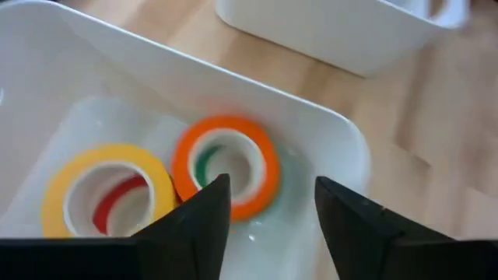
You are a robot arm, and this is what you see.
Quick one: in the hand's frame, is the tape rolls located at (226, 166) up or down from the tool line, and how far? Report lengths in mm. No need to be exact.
24 mm down
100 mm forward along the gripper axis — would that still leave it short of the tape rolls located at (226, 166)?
no
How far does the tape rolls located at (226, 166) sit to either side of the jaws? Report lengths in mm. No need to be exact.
28 mm to the left
